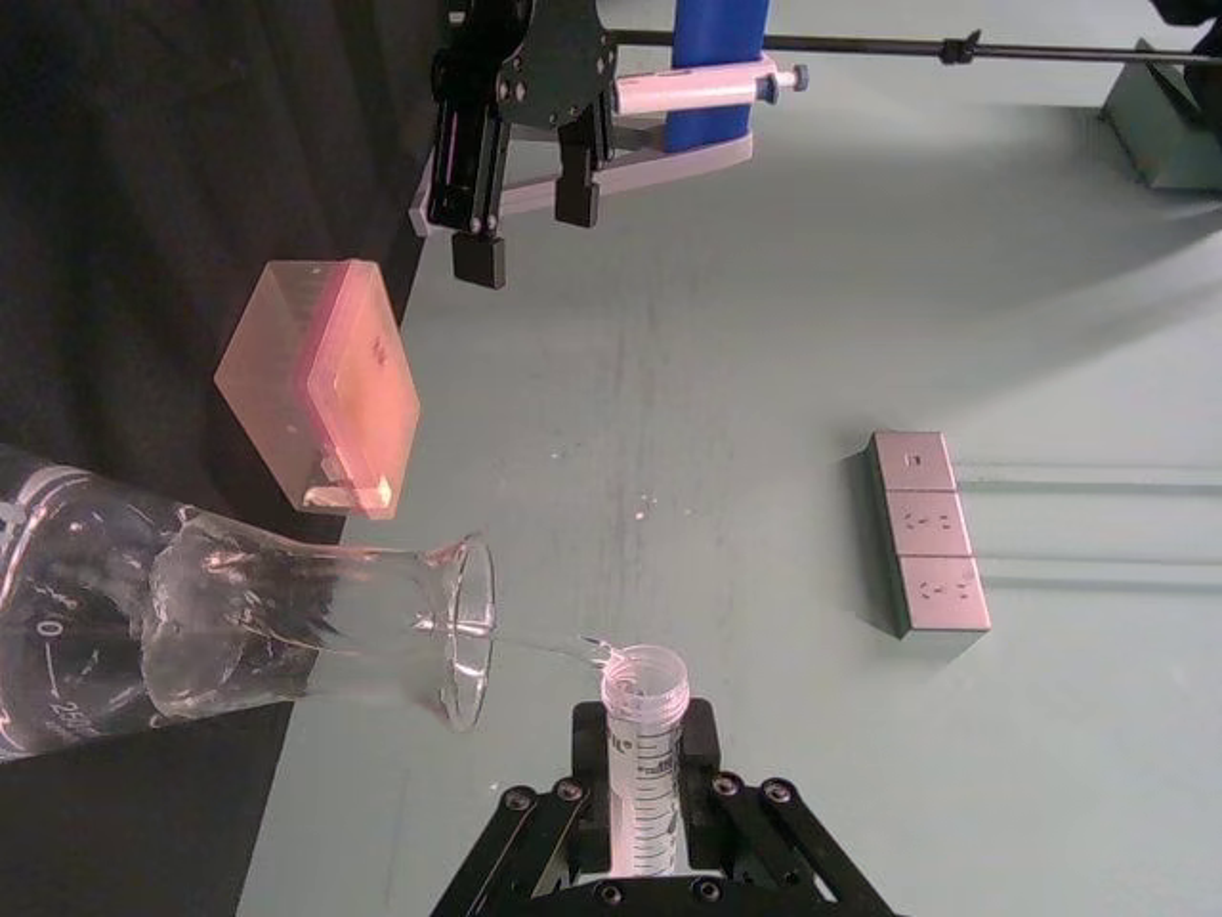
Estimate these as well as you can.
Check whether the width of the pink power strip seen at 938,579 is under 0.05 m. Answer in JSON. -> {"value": false}
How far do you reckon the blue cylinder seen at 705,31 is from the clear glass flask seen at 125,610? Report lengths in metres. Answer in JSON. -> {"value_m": 0.521}
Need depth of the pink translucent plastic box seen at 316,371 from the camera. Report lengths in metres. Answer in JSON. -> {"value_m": 0.326}
